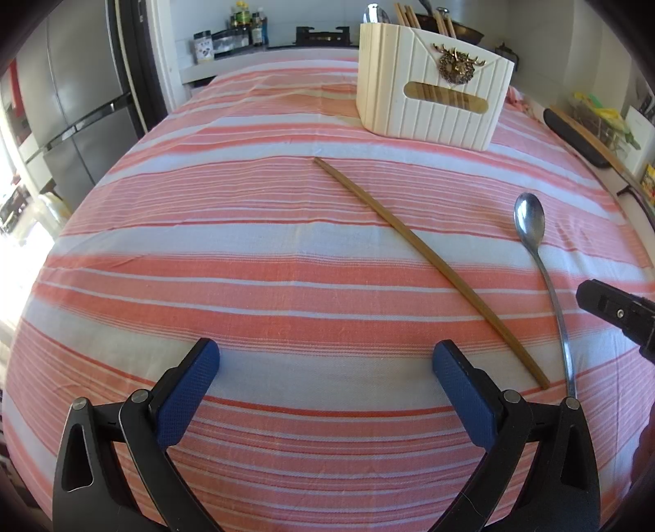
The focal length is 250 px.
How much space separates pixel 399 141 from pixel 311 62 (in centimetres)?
45.8

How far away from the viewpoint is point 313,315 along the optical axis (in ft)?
0.399

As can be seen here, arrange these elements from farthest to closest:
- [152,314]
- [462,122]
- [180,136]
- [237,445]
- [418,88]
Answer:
1. [180,136]
2. [462,122]
3. [418,88]
4. [152,314]
5. [237,445]

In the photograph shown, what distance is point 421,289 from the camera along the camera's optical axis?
0.130 m

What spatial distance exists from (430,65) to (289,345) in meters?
0.259

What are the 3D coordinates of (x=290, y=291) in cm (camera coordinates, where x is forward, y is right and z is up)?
(12.9, -1.8, -1.1)

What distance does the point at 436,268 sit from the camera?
13.8cm

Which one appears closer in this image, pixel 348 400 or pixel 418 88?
pixel 348 400

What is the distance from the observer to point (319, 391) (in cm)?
10.0

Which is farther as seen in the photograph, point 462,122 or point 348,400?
point 462,122

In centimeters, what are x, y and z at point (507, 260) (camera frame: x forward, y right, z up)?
(14.1, 12.5, 0.7)

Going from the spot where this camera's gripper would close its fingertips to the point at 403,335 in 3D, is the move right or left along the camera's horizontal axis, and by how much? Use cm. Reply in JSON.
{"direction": "right", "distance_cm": 3.8}

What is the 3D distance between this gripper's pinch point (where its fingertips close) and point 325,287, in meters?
0.026

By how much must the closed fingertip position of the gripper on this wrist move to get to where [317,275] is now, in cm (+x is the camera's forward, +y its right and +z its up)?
(0.5, -0.4, 3.2)

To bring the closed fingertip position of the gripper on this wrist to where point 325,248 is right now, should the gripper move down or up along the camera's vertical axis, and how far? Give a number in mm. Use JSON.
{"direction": "up", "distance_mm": 48}

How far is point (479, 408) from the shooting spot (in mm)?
62

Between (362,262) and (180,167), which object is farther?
(180,167)

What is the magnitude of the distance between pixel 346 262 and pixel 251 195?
0.090 meters

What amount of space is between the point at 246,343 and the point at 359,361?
53 mm

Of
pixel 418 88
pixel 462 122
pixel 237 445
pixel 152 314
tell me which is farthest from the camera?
pixel 462 122

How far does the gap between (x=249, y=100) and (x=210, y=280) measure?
1.104ft

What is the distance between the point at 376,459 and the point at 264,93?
0.474 metres

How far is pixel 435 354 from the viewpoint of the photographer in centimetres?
10.4

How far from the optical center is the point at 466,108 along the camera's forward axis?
194 millimetres

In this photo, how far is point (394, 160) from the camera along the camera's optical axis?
0.671ft

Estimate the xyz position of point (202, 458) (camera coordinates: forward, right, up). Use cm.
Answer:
(7.8, -5.4, -8.2)

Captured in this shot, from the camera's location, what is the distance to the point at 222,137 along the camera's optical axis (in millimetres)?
236
